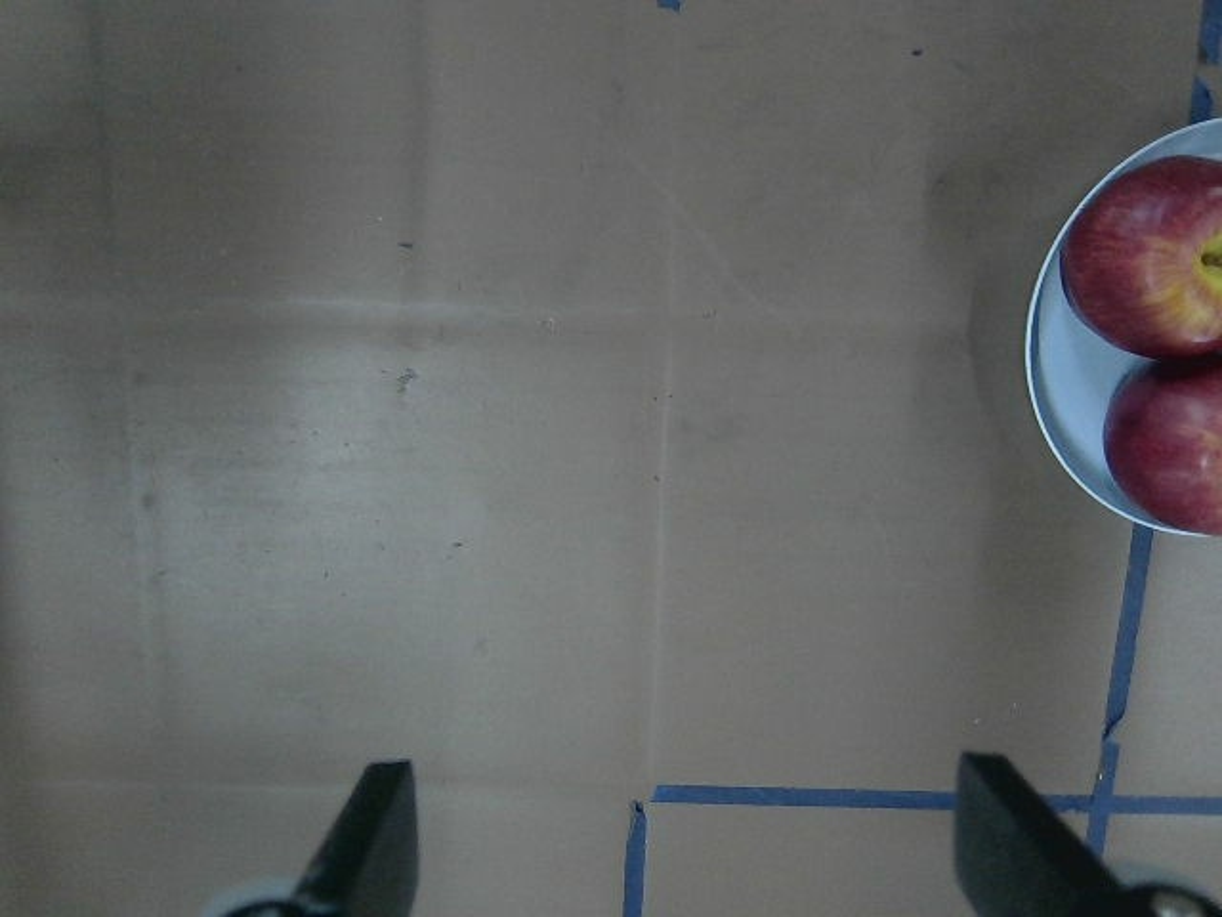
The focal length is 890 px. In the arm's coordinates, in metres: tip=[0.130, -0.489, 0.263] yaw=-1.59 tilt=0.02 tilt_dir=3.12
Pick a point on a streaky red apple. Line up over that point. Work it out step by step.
Streaky red apple: at (1142, 243)
Spot straight below the gripper: (645, 515)
Error right in the picture ≈ 0.185 m
Error up in the picture ≈ 0.113 m
Picture right, in the arm's axes = (cos(yaw), sin(yaw)) = (cos(-1.59), sin(-1.59)) = (-0.019, -1.000)
Picture up, in the arm's axes = (-sin(yaw), cos(yaw)) = (1.000, -0.019)
Move = error right * picture right + error up * picture up = 0.185 * (-0.019, -1.000) + 0.113 * (1.000, -0.019) = (0.109, -0.187) m
Goal = tip + move = (0.130, -0.489) + (0.109, -0.187) = (0.239, -0.676) m
Distance to move = sqrt(0.109^2 + (-0.187)^2) = 0.216 m
Already lined up (within 0.02 m)? 0.216 >= 0.02, so no
